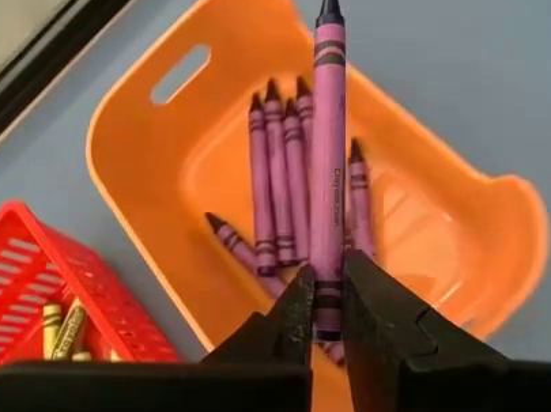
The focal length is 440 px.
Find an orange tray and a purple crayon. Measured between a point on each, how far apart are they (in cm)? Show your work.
Orange tray: pixel (461, 220), depth ≈ 17.7 cm
Purple crayon: pixel (280, 193), depth ≈ 20.0 cm
Offset in the image plane ≈ 7.3 cm
Depth offset = 20.0 - 17.7 = 2.3 cm
Distance = √(offset in the image plane² + depth offset²) = √(7.3² + 2.3²) = 7.7 cm
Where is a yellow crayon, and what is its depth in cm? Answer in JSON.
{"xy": [51, 309], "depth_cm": 22.4}
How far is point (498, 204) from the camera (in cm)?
14.2
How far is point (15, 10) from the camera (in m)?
1.60
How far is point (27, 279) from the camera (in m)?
0.22
